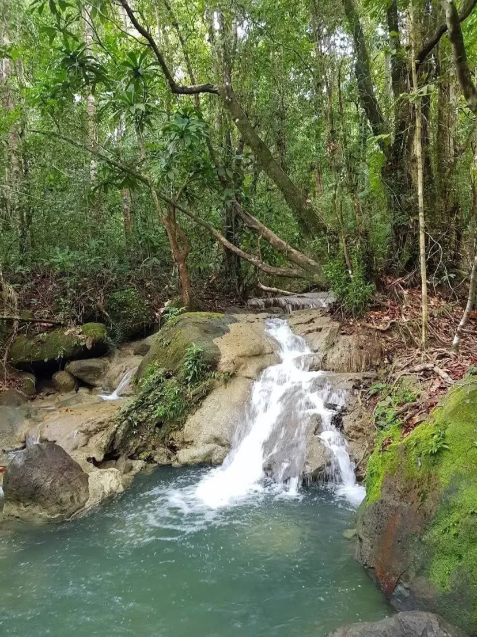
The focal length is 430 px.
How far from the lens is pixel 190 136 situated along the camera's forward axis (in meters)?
7.73

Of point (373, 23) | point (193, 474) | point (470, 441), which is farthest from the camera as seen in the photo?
point (373, 23)

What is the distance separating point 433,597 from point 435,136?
22.9 feet

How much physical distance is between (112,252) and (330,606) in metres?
9.54

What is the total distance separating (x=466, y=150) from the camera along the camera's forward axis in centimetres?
677

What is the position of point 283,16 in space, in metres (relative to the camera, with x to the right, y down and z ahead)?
(0.93, -6.31, 8.88)

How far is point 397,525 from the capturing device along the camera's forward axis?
352 centimetres

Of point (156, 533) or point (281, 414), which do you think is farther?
point (281, 414)

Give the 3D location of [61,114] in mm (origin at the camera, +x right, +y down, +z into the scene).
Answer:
(-3971, -4599, 9570)

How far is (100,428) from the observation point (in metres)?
6.88

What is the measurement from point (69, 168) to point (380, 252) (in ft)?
26.7

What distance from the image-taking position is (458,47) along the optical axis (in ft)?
10.6

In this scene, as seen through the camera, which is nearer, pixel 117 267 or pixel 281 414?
pixel 281 414

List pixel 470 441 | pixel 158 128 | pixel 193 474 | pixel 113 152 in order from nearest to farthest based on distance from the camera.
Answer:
1. pixel 470 441
2. pixel 193 474
3. pixel 113 152
4. pixel 158 128

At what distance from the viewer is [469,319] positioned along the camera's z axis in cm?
619

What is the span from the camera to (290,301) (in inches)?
452

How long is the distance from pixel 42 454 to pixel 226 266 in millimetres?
7572

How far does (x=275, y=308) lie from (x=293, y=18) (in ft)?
21.1

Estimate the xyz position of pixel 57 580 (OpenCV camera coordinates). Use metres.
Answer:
(-1.68, 2.44, 3.95)

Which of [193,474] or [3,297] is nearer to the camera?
[193,474]

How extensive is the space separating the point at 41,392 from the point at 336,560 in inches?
288

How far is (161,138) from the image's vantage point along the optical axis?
893cm

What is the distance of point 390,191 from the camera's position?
7488mm
